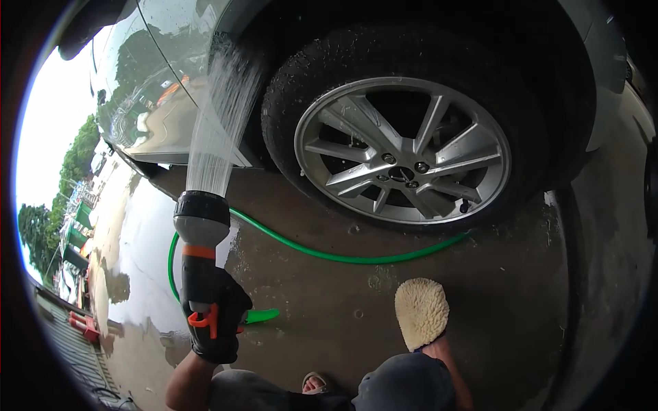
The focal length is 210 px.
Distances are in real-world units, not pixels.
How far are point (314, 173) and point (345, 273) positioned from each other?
13.88 inches

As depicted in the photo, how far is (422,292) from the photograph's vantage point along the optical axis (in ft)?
1.58

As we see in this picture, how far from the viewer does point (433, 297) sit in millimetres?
439

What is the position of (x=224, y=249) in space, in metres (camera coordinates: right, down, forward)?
(-0.517, 0.267, 0.822)

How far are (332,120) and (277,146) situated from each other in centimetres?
14.7

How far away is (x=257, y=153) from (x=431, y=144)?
16.23 inches

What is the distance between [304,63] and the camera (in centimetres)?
25.2

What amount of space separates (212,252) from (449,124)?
41.4 centimetres

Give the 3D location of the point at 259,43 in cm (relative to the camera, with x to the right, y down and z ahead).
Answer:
(-12.4, -23.0, 25.3)

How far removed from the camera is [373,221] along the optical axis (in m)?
0.72

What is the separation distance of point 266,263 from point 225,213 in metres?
0.65

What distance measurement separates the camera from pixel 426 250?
0.61 metres

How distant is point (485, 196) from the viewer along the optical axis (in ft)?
1.32

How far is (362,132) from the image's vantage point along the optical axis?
0.37 m

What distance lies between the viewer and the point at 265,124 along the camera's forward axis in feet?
1.28

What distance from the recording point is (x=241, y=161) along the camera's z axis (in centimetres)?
58.1

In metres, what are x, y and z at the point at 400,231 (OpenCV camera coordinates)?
(0.200, 0.135, 0.665)
